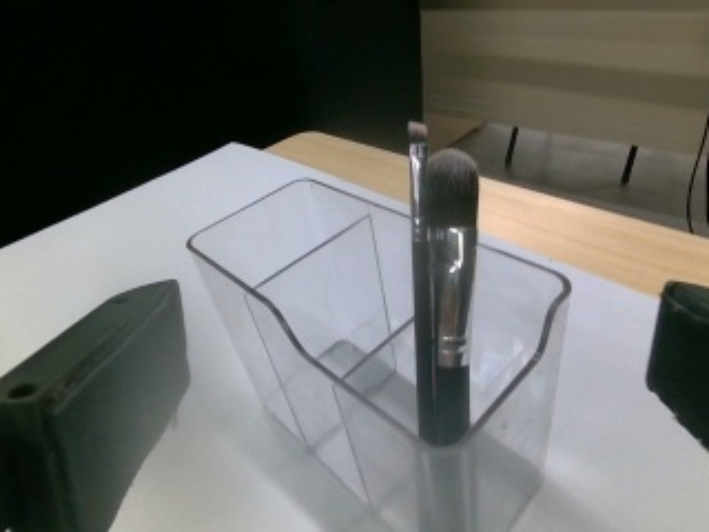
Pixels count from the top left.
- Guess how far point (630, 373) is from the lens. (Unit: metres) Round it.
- about 0.22 m
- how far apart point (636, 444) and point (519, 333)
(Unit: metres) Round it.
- about 0.09 m
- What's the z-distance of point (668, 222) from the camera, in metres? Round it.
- about 1.35 m
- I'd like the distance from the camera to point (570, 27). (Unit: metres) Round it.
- about 1.20 m
